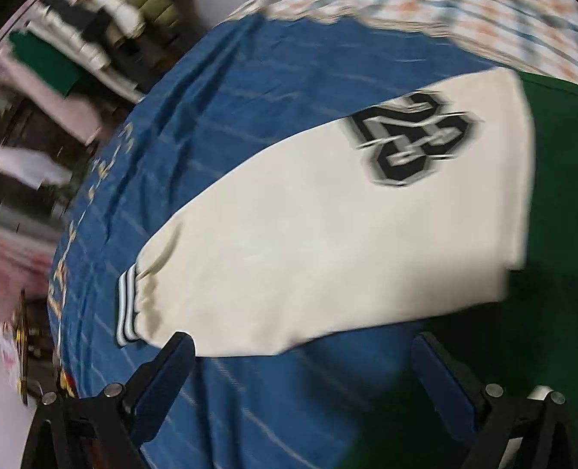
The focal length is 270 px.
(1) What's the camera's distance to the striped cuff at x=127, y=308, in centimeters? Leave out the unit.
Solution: 22.6
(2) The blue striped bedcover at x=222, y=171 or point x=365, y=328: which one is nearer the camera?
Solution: point x=365, y=328
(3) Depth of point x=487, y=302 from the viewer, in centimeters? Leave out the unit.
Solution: 12.3
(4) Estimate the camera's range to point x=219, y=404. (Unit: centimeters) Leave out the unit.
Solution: 16.7
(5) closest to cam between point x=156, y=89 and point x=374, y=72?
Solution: point x=374, y=72
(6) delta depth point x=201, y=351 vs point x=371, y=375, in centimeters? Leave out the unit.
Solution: 4.9
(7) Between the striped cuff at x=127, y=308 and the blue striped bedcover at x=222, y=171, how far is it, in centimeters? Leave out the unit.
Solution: 17.4
